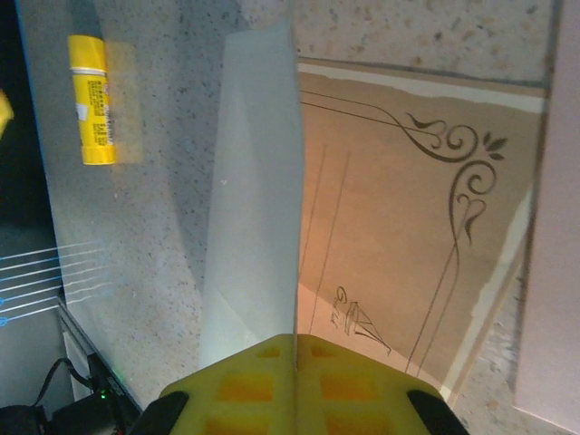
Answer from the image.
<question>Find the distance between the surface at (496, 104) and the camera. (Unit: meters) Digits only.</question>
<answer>0.096</answer>
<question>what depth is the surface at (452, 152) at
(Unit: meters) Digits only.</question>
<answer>0.106</answer>
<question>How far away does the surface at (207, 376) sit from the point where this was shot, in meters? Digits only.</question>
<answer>0.069</answer>
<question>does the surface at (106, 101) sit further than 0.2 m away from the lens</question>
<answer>yes</answer>
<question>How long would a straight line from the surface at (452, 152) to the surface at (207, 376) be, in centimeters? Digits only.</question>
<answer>9.0</answer>
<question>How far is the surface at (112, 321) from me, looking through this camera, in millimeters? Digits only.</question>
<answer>409</answer>
